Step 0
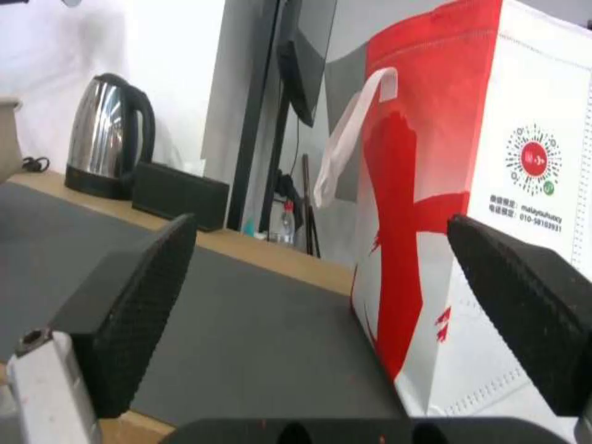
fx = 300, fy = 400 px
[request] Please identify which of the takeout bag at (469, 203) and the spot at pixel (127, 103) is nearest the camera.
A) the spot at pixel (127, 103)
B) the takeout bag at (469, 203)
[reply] B)
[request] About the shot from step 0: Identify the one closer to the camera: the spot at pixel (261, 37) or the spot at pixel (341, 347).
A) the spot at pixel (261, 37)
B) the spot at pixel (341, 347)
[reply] B)
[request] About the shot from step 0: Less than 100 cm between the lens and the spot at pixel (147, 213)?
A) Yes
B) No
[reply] A)
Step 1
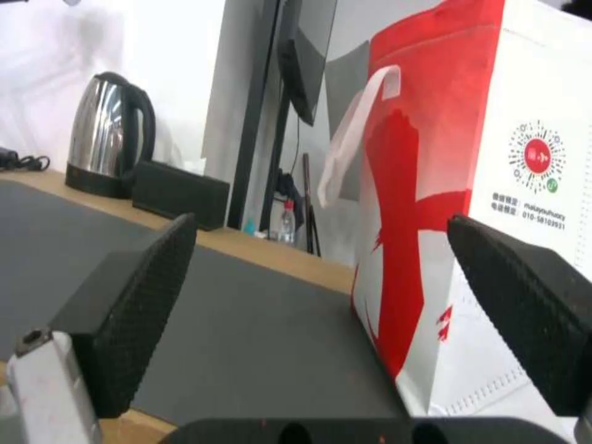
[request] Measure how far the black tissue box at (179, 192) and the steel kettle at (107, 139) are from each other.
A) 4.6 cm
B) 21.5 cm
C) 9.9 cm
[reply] B)
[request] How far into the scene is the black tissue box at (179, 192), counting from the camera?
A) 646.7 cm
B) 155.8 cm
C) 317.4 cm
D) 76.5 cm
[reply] D)
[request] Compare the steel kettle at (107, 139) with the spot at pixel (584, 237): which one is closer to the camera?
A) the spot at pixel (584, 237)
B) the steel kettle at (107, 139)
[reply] A)
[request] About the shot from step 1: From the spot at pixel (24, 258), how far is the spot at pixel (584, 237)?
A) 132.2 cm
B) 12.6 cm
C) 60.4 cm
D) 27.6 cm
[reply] C)
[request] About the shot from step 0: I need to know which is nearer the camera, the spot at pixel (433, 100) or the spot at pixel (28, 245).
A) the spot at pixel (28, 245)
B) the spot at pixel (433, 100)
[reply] B)
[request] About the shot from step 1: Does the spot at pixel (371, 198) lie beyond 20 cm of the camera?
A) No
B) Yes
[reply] B)
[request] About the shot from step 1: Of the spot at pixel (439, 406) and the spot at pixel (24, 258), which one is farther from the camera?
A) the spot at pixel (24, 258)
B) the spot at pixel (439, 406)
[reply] A)
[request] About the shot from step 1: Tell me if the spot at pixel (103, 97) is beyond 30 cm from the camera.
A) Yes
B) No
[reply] A)
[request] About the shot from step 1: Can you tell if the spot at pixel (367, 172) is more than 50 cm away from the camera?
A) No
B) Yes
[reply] A)
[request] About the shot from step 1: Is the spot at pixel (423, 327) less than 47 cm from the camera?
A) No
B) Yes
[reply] B)
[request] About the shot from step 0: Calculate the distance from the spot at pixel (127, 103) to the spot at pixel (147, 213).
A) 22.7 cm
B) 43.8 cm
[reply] A)
